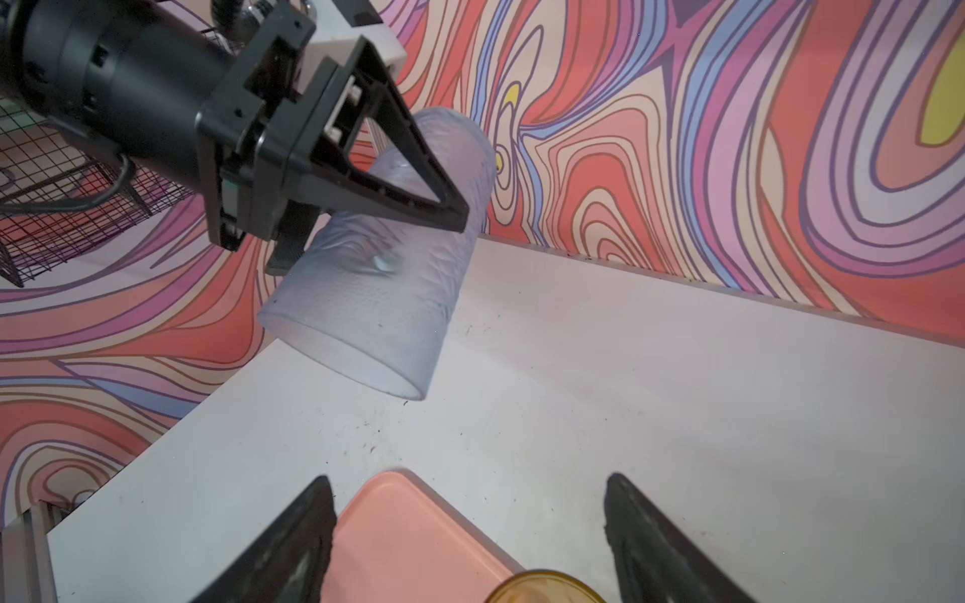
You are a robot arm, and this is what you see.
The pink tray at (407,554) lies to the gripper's left.
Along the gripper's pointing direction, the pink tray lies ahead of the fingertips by 12.3 cm.
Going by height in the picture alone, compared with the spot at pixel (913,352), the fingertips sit lower.
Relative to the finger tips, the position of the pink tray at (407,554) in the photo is lower.
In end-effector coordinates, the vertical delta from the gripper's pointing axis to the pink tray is 25.6 cm down.
